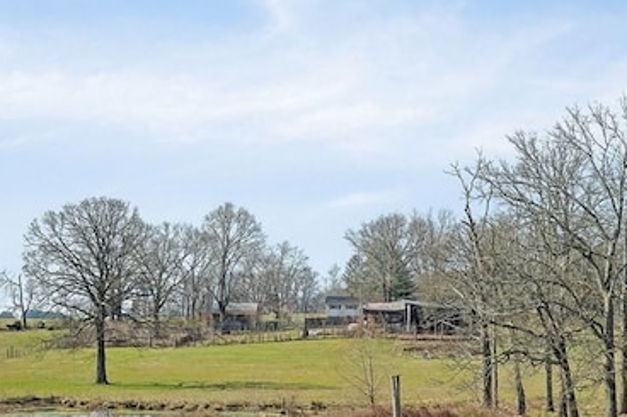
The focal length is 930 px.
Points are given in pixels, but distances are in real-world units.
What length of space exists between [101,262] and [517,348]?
150 feet

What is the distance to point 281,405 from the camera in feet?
181

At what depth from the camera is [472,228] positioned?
157 ft

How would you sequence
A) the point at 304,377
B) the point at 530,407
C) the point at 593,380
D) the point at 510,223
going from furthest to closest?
the point at 304,377 > the point at 530,407 > the point at 510,223 > the point at 593,380

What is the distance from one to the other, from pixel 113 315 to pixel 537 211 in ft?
156

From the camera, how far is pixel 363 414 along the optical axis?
4182cm

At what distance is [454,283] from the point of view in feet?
168

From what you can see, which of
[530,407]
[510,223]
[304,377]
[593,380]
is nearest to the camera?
[593,380]

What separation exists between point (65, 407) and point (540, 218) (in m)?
33.3

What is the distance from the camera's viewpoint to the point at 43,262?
75834 millimetres

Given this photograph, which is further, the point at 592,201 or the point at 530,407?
the point at 530,407

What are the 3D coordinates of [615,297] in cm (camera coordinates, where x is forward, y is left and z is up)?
(3655, -1201, -353)

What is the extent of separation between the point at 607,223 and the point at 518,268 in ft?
13.7

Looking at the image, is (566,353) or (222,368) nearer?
(566,353)

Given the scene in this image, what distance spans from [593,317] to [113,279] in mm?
46823

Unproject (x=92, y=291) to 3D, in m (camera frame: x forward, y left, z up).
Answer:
(75.16, 17.48, -6.62)

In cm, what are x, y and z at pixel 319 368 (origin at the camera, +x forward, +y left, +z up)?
(7814, -52, -1337)

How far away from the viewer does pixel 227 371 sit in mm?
76018

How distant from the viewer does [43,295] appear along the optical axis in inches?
2969

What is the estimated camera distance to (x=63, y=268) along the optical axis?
75439mm

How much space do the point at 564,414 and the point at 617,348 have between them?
1019 cm

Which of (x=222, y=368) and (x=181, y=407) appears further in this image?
(x=222, y=368)

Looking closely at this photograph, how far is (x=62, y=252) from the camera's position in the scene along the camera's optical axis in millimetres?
75429
